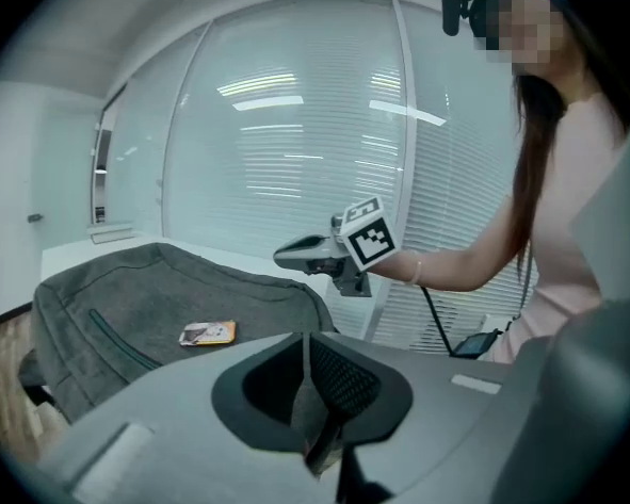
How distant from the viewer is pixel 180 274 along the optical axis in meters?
0.257

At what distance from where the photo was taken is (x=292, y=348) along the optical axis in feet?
0.291

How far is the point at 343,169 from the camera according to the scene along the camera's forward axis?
1.660 feet

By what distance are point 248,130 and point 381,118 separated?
0.491 m

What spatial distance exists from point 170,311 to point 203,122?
2.712 feet

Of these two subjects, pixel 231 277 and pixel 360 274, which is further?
pixel 231 277

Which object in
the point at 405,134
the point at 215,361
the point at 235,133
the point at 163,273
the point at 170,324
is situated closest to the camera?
the point at 215,361

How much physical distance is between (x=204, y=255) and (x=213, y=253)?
4.1 cm

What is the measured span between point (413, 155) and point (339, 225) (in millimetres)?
437

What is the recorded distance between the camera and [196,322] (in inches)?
7.15

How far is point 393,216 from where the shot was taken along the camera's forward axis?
1.646 feet

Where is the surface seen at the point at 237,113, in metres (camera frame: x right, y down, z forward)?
(-0.314, -0.578, 0.501)

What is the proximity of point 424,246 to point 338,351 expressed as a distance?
565 mm

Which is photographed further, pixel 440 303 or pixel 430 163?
pixel 440 303

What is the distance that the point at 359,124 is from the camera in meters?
0.460

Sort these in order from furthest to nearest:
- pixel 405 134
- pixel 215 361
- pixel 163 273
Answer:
pixel 405 134, pixel 163 273, pixel 215 361

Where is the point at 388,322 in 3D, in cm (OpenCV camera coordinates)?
(29.2, 27.7, 57.6)

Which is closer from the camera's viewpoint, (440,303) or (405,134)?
(405,134)

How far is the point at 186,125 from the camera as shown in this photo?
1.738ft

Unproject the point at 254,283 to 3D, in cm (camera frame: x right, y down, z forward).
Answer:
(-11.6, 6.1, 29.1)

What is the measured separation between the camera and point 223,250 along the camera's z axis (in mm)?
591

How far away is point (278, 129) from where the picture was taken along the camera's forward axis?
501 mm

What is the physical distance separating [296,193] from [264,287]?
38.0 cm
